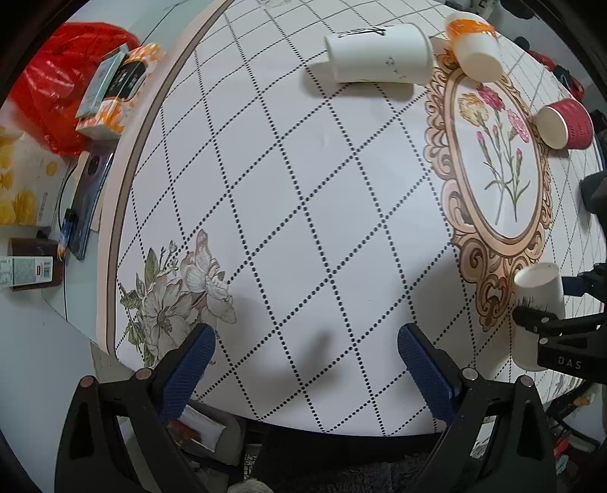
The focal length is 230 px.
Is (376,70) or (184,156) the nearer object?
(376,70)

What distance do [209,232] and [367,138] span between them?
162 millimetres

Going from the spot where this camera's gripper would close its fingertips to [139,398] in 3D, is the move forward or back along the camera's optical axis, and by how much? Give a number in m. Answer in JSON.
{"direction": "back", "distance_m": 0.080}

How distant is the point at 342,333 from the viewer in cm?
18.4

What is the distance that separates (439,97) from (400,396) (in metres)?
0.306

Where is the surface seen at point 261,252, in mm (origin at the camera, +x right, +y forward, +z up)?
(-36, 188, 4)

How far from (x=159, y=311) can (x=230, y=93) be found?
0.775ft

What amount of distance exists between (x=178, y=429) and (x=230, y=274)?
0.632m

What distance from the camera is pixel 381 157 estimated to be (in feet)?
0.588

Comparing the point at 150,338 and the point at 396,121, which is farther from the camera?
the point at 150,338

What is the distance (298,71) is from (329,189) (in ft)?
0.454

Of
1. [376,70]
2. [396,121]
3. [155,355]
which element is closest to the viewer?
[376,70]

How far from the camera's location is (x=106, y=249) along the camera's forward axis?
0.202 m

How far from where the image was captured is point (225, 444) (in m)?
0.481

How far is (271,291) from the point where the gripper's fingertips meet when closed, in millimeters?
64

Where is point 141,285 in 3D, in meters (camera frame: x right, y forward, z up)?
(-0.172, 0.199, -0.030)

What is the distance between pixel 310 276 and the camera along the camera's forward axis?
0.185 m

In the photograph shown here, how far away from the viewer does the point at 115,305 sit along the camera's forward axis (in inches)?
8.00

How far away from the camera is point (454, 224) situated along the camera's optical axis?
0.175 metres

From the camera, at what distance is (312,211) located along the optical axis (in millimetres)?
185

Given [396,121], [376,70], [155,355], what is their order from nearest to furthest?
1. [376,70]
2. [396,121]
3. [155,355]

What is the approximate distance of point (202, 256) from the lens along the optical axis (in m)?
0.193

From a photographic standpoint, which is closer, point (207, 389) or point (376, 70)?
point (376, 70)

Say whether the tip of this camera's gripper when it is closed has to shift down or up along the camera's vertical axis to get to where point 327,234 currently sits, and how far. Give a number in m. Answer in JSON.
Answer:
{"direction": "up", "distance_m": 0.052}

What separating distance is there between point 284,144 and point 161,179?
0.131 meters

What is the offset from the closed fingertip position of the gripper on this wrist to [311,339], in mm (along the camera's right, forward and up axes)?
(6, 55, -35)

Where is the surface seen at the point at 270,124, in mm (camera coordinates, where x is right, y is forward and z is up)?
(-32, 186, 121)
